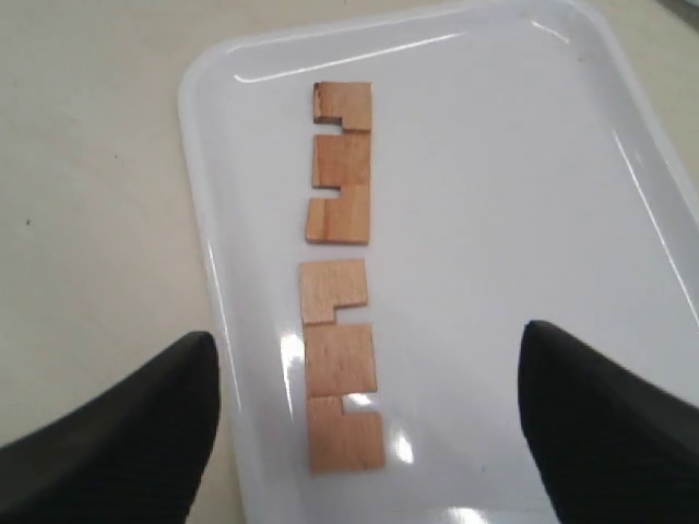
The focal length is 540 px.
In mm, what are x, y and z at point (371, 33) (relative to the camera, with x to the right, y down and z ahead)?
(11, -97, 252)

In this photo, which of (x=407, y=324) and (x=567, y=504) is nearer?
(x=567, y=504)

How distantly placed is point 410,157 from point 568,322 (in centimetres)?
9.2

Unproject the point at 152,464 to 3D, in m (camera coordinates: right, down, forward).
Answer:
(-0.031, 0.036, 0.086)

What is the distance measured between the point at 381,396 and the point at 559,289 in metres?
0.083

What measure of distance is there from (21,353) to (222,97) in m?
0.129

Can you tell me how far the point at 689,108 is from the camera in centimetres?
25.1

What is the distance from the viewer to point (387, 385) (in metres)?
0.199

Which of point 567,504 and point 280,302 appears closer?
point 567,504

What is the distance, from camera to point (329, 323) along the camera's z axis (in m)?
0.205

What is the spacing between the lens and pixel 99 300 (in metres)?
0.208

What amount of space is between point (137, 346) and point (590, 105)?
219 mm

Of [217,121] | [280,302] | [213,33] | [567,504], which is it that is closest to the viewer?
[567,504]

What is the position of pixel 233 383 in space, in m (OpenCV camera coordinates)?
(-0.041, 0.051, 0.192)

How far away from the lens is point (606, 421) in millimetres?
83

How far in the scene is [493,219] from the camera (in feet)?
0.736

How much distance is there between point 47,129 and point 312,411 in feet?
0.540

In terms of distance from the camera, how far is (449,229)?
222mm

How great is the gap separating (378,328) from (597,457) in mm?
124

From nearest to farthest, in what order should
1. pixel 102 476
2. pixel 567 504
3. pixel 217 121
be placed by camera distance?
pixel 102 476 → pixel 567 504 → pixel 217 121

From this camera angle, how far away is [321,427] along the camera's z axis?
0.629ft

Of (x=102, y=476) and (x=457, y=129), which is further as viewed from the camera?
(x=457, y=129)

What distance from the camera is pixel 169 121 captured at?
0.238 m
